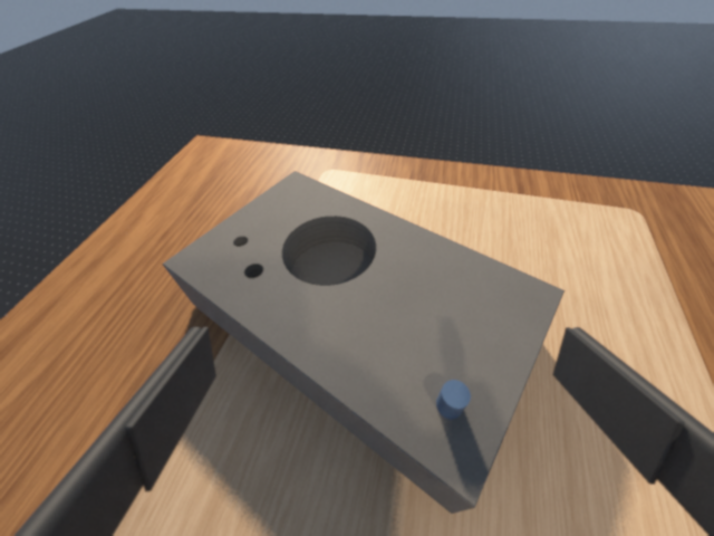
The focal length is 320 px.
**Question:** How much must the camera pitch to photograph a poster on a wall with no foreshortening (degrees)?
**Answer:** 51

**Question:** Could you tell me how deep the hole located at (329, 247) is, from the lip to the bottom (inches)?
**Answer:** 0.9

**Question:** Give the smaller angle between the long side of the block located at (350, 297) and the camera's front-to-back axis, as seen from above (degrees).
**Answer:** 51

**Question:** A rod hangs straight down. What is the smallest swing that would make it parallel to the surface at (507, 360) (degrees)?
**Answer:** 90

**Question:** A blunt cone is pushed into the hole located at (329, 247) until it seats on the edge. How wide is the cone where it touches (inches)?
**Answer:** 2.0

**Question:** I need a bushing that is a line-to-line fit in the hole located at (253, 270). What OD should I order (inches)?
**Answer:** 0.4

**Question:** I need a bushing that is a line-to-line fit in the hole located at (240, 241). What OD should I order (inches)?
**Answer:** 0.3

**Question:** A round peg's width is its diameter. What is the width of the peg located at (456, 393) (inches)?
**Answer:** 0.4

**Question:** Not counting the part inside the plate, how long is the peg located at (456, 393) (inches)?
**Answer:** 0.5

